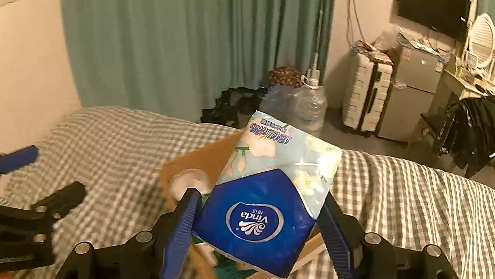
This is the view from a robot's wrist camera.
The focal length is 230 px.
The real-world width of the blue-and-white tissue pack is close to five centimetres.
